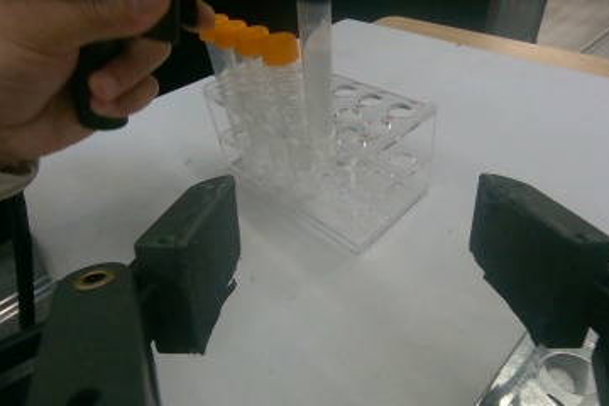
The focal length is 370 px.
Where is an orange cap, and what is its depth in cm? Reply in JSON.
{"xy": [278, 46], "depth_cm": 19.5}
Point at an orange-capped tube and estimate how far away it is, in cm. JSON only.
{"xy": [225, 29], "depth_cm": 22.3}
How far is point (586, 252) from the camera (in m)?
0.068
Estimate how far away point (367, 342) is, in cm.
19.8
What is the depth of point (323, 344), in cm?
19.9
